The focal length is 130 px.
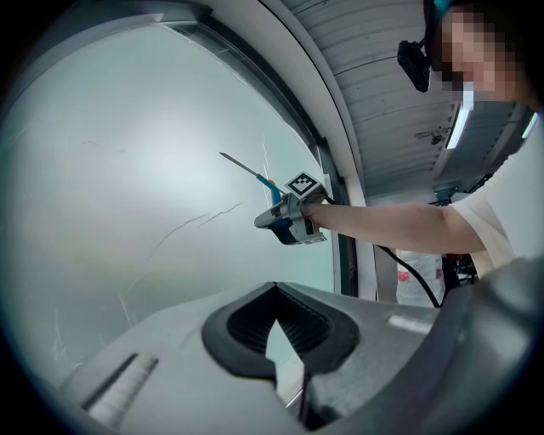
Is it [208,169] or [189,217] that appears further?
[208,169]

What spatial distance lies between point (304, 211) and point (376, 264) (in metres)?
1.86

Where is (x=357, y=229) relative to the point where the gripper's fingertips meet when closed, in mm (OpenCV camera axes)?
(149, -33, 104)

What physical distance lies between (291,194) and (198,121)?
11.83 inches

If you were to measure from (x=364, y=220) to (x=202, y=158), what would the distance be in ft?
1.18

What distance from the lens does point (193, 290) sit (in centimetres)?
19.7

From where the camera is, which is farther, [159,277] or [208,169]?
[208,169]

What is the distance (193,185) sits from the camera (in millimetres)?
234

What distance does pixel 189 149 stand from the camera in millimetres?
232

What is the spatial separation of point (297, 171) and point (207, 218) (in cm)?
55.2

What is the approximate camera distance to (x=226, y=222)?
0.28 m

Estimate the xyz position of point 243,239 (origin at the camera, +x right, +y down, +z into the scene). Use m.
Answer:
(-0.074, 0.051, 0.315)

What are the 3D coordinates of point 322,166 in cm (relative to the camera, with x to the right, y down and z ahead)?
(51.9, -55.3, 124.4)

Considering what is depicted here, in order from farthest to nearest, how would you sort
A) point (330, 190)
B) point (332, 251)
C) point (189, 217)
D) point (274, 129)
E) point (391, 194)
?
point (391, 194)
point (330, 190)
point (332, 251)
point (274, 129)
point (189, 217)

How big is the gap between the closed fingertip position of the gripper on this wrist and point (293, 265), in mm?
393

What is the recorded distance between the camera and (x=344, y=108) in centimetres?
101.7

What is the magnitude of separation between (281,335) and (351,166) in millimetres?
2218

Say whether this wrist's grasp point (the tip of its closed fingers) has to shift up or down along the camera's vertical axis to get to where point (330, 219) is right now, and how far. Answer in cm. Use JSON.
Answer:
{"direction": "up", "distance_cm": 5.2}

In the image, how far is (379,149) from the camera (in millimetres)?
1619

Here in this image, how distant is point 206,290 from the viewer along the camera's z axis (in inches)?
8.53

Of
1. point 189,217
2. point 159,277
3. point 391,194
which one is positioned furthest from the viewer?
point 391,194

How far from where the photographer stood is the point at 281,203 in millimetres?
301

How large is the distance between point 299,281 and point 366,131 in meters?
2.13

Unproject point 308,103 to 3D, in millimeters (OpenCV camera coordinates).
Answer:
(347, -1117, 968)

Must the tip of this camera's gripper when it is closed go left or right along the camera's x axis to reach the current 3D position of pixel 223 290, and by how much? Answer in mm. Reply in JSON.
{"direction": "left", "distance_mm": 113}

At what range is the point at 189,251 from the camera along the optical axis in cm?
21.0

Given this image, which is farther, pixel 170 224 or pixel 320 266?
pixel 320 266
